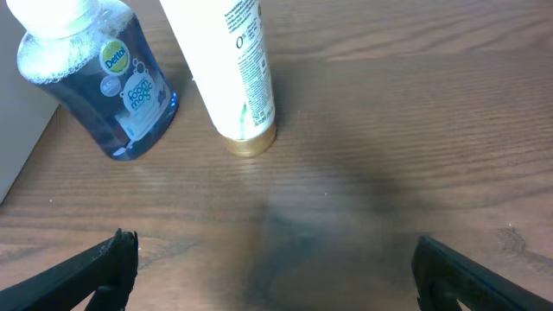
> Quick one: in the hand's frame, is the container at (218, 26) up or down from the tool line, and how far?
Shift 7.1 centimeters up.
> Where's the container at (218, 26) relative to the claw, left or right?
I'm going with left.
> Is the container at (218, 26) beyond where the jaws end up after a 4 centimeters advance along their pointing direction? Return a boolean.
True
